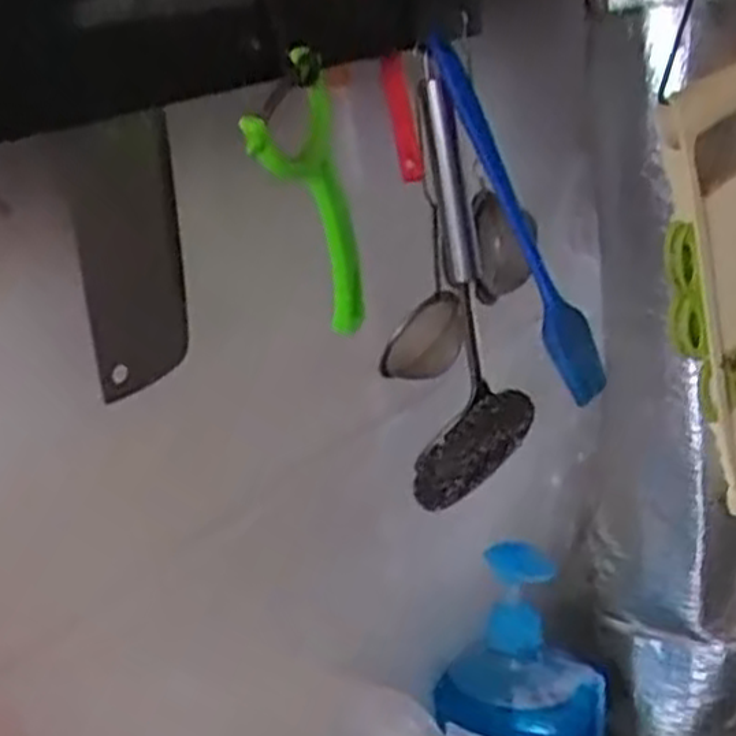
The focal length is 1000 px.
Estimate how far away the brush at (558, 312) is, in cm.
52.2
